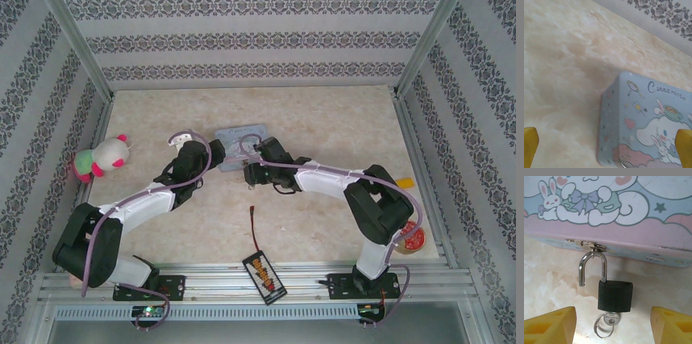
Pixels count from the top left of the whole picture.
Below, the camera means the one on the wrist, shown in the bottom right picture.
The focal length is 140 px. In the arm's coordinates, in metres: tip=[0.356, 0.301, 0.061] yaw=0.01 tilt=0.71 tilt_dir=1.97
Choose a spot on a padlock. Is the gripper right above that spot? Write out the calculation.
Padlock: pixel (615, 296)
Spot straight below the gripper: (620, 309)
Gap right in the image ≈ -0.004 m
Gap up in the image ≈ 0.011 m
Image right, in the arm's axes = (cos(yaw), sin(yaw)) = (cos(0.01), sin(0.01)) = (1.000, 0.010)
Image up, in the arm's axes = (-sin(yaw), cos(yaw)) = (-0.010, 1.000)
Move = gap right × image right + gap up × image up = -0.004 × (1.000, 0.010) + 0.011 × (-0.010, 1.000) = (-0.004, 0.011) m
Target = tip + move = (0.356, 0.301) + (-0.004, 0.011) = (0.352, 0.312) m
Length of the move = √((-0.004)² + 0.011²) = 0.012 m
Lined up (within 0.02 m)? 0.012 < 0.02, so yes
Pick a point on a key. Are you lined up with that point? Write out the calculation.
Key: pixel (612, 317)
Spot straight below the gripper: (620, 309)
Gap right in the image ≈ -0.018 m
Gap up in the image ≈ -0.013 m
Image right, in the arm's axes = (cos(yaw), sin(yaw)) = (cos(0.01), sin(0.01)) = (1.000, 0.010)
Image up, in the arm's axes = (-sin(yaw), cos(yaw)) = (-0.010, 1.000)
Move = gap right × image right + gap up × image up = -0.018 × (1.000, 0.010) + (-0.013) × (-0.010, 1.000) = (-0.018, -0.013) m
Target = tip + move = (0.356, 0.301) + (-0.018, -0.013) = (0.338, 0.288) m
Length of the move = √((-0.018)² + (-0.013)²) = 0.022 m
Lined up (within 0.02 m)? 0.022 ≥ 0.02, so no
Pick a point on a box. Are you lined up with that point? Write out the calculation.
Box: pixel (640, 228)
Spot straight below the gripper: (620, 309)
Gap right in the image ≈ 0.022 m
Gap up in the image ≈ 0.049 m
Image right, in the arm's axes = (cos(yaw), sin(yaw)) = (cos(0.01), sin(0.01)) = (1.000, 0.010)
Image up, in the arm's axes = (-sin(yaw), cos(yaw)) = (-0.010, 1.000)
Move = gap right × image right + gap up × image up = 0.022 × (1.000, 0.010) + 0.049 × (-0.010, 1.000) = (0.022, 0.049) m
Target = tip + move = (0.356, 0.301) + (0.022, 0.049) = (0.378, 0.350) m
Length of the move = √(0.022² + 0.049²) = 0.054 m
Lined up (within 0.02 m)? 0.054 ≥ 0.02, so no
